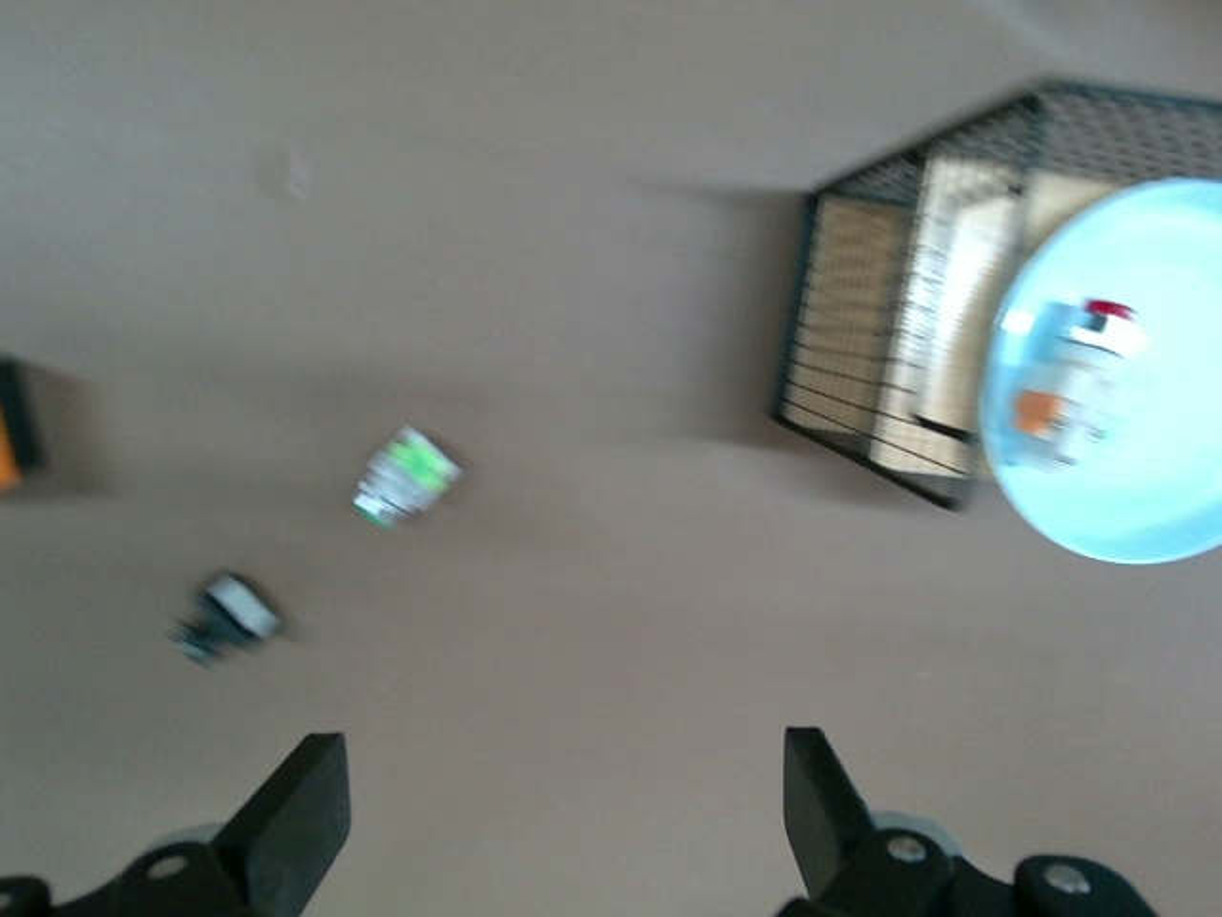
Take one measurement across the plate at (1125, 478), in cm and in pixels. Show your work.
True size ≈ 17.3 cm
Edge pixels: (1099, 201), (1099, 560)
Size in the image = 560 − 201 = 359 px
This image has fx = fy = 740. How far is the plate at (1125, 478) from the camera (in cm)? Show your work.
Distance = focal length × true size ÷ size in the image = 740 × 17.3 ÷ 359 = 35.7 cm
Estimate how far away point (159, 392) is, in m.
0.487
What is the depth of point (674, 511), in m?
0.534
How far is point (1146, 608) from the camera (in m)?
0.584
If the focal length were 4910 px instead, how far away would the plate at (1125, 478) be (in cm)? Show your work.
Distance = focal length × true size ÷ size in the image = 4910 × 17.3 ÷ 359 = 236.6 cm
